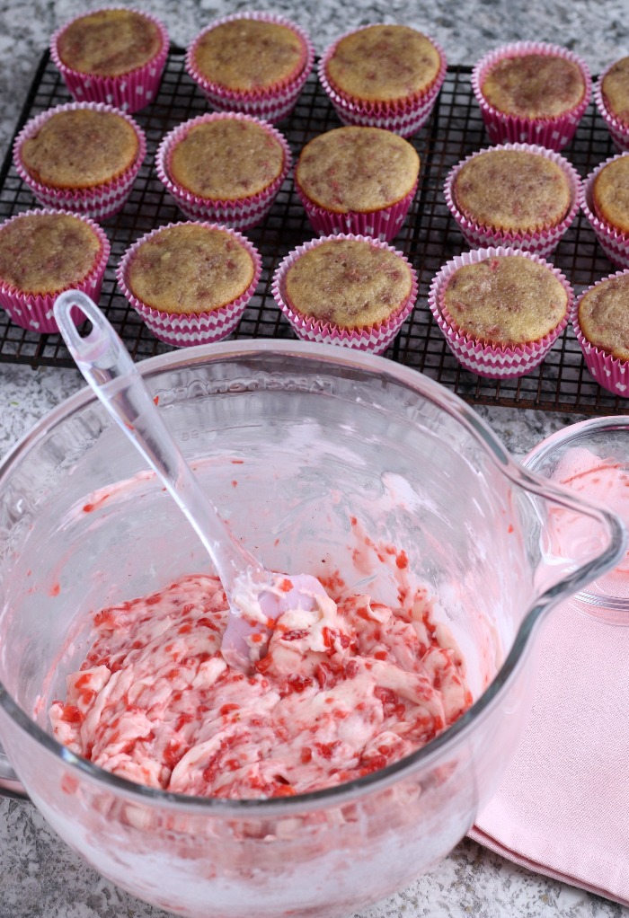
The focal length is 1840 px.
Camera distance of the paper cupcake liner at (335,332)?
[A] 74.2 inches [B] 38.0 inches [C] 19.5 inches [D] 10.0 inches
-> [B]
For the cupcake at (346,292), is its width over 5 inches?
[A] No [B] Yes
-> [A]
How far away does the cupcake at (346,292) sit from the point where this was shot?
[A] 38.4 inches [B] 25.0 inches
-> [A]
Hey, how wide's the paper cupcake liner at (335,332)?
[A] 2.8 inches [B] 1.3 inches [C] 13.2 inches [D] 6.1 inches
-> [A]
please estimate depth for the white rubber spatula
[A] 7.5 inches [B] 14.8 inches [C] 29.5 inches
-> [C]
